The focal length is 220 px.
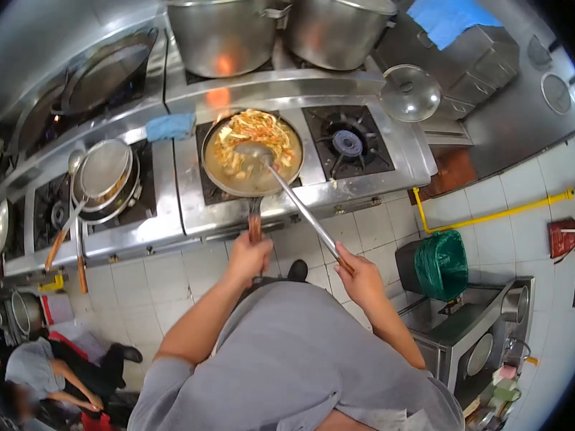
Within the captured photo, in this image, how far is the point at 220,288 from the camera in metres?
0.38

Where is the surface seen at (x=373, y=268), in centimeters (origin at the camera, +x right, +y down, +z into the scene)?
(18.2, 10.9, 43.0)

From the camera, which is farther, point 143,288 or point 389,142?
point 143,288

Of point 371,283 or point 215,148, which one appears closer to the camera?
point 371,283

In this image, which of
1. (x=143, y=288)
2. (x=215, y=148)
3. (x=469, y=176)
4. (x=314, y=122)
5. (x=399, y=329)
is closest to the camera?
(x=399, y=329)

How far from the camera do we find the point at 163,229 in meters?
0.62

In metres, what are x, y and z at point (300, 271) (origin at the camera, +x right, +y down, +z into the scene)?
(0.088, 0.364, 1.416)

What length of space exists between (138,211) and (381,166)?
869 millimetres

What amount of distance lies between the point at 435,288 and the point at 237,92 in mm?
1542

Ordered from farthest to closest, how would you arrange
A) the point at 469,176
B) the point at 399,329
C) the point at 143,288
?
the point at 143,288 → the point at 469,176 → the point at 399,329

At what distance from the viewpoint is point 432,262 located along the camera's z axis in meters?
1.14

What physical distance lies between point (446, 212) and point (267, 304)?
1.50 m

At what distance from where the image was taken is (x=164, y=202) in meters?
0.62

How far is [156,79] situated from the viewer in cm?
58.7

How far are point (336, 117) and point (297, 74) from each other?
0.23m

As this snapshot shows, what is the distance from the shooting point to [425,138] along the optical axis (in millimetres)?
803

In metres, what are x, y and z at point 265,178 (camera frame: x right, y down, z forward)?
(-0.065, -0.112, 0.665)

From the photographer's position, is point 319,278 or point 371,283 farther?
point 319,278

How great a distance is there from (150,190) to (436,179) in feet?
5.40

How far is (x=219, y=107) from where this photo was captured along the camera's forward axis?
75.3 cm

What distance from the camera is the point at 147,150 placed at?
643 millimetres

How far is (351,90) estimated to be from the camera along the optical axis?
824 mm

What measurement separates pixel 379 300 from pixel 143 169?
0.80 meters
